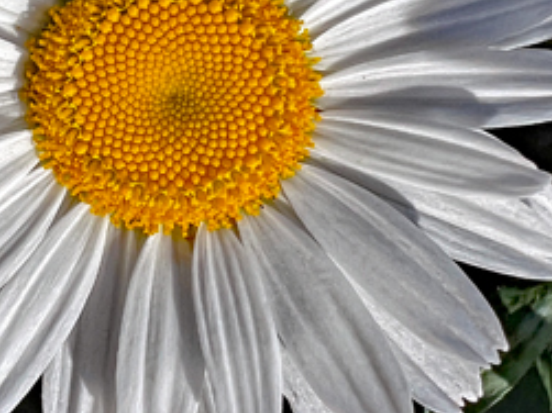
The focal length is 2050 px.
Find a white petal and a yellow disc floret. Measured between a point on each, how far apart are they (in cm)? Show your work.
White petal: at (465, 84), depth ≈ 20.4 cm
Yellow disc floret: at (172, 93), depth ≈ 21.8 cm
Offset in the image plane ≈ 2.9 cm
Depth offset = 21.8 - 20.4 = 1.4 cm
Total distance = sqrt(offset in the image plane^2 + depth offset^2) = sqrt(2.9^2 + 1.4^2) = 3.2 cm
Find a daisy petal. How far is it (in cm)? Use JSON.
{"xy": [240, 354], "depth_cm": 21.0}
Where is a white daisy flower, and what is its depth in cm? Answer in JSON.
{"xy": [179, 84], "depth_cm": 21.7}
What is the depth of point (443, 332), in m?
0.203
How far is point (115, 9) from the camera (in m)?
0.214
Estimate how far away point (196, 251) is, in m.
0.219
